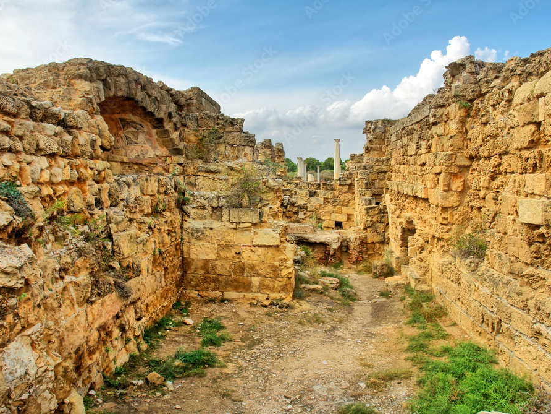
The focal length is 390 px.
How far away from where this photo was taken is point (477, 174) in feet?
19.7

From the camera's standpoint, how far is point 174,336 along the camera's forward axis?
541cm

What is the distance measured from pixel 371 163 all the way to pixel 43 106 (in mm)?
10614

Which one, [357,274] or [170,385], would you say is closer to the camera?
[170,385]

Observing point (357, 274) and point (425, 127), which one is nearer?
point (425, 127)

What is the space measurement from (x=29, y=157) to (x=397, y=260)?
7.90 metres

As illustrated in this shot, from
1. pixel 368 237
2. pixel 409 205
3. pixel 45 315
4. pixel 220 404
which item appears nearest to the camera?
pixel 45 315

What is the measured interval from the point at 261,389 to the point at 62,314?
2190 millimetres

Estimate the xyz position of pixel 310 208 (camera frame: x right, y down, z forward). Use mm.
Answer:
(1301, 70, 14379)

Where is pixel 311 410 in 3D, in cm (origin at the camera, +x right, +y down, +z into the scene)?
(35, 202, 385)

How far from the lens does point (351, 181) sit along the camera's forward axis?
13882 millimetres

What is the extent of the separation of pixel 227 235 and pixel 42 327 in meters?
3.89

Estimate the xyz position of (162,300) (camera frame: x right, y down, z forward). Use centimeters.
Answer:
(-175, 144, 596)

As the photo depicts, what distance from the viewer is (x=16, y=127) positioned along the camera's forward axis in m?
3.41

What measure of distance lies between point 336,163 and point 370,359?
723 inches

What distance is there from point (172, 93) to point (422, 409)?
7.02 metres

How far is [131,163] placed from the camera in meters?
6.84

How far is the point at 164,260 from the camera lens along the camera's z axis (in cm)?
613

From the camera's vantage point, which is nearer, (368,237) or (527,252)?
(527,252)

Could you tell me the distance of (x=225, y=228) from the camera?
6784mm

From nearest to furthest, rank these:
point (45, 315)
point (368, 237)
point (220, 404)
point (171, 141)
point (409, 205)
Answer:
1. point (45, 315)
2. point (220, 404)
3. point (171, 141)
4. point (409, 205)
5. point (368, 237)

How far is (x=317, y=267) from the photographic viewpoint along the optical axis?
33.7ft

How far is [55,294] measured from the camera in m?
3.37
